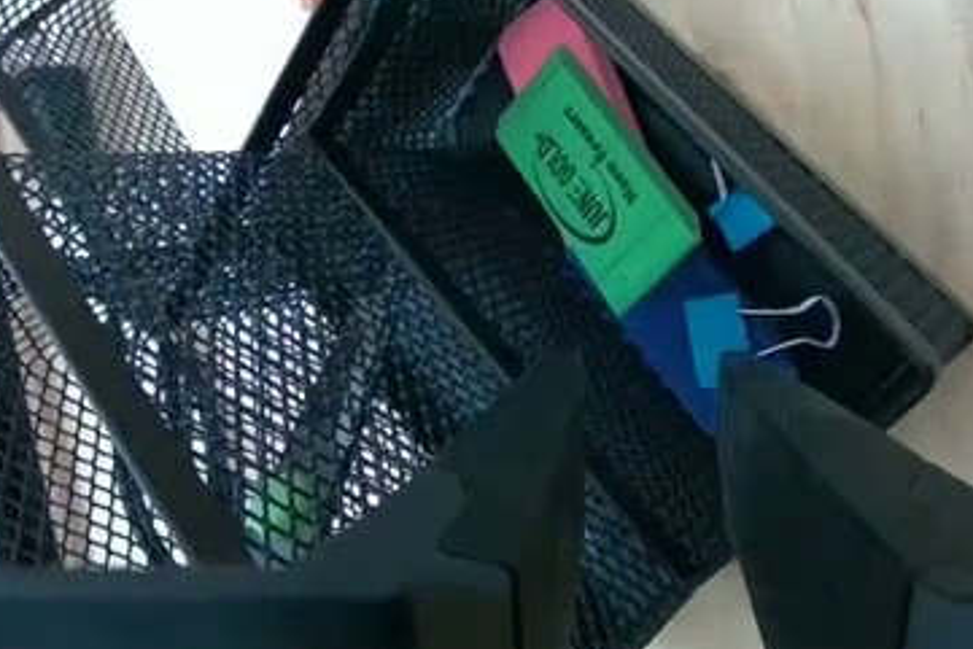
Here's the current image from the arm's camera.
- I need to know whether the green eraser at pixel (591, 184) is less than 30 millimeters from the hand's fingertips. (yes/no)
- No
